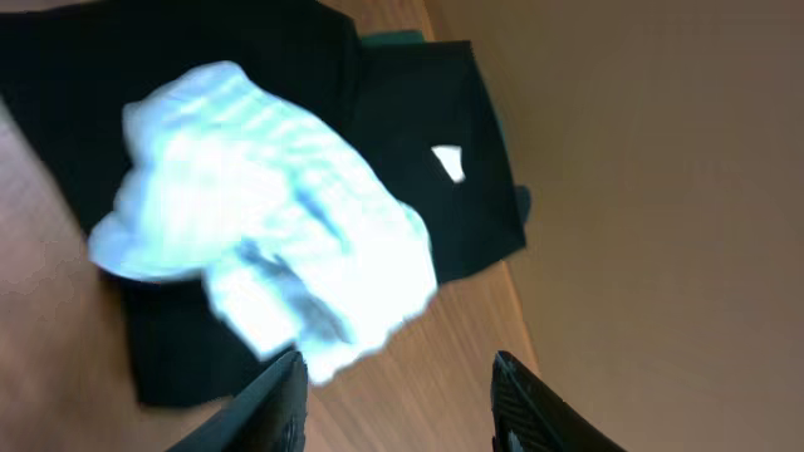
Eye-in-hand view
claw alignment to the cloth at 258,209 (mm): 59 left, 5 up
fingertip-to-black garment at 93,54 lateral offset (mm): 152 left
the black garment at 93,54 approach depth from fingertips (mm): 145
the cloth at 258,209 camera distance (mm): 168
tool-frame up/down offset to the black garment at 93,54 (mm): 61 up
